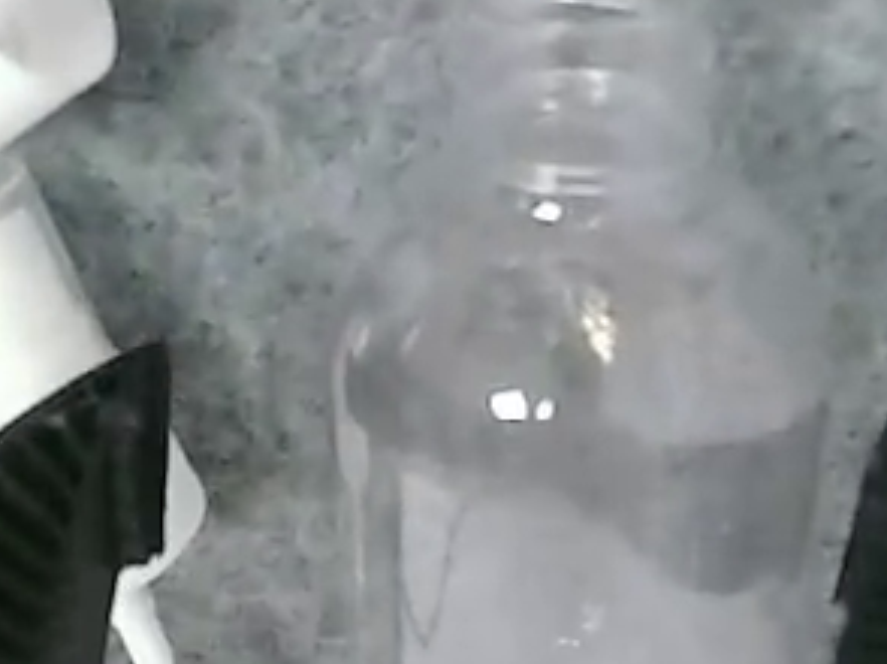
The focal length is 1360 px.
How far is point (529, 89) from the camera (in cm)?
12.7
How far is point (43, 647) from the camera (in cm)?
9.7
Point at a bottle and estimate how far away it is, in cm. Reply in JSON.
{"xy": [577, 360], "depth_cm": 13.7}
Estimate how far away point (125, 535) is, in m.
0.118
